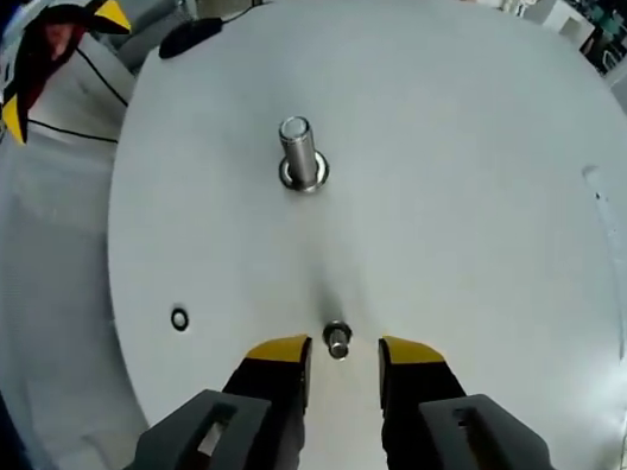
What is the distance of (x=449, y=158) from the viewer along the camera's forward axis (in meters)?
0.193

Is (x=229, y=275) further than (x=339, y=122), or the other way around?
(x=339, y=122)

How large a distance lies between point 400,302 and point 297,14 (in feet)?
1.325

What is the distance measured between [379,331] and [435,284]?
5.4 cm

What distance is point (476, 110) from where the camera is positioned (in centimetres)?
20.5

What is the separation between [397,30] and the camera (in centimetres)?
24.8

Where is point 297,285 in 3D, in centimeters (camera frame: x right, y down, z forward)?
(-1.2, 3.6, 17.7)

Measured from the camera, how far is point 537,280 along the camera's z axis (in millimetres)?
158

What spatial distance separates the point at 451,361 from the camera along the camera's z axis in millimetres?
152

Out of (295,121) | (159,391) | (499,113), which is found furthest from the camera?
(499,113)

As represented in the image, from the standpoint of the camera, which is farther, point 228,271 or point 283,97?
point 283,97

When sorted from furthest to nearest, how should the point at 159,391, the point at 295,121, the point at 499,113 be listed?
1. the point at 499,113
2. the point at 159,391
3. the point at 295,121

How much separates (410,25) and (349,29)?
0.097m

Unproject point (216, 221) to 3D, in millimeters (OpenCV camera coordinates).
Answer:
(-79, -11, 195)

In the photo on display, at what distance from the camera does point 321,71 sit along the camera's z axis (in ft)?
0.752

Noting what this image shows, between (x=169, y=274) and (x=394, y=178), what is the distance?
0.668 ft

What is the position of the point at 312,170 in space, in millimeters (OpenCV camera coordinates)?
(-1, -43, 165)

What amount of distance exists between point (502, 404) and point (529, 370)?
0.039 m

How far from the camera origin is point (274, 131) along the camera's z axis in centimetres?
21.2

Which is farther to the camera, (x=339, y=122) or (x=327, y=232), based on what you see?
(x=339, y=122)

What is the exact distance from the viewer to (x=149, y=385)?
0.537ft

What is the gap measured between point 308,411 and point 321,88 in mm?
285

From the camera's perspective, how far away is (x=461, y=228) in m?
0.177
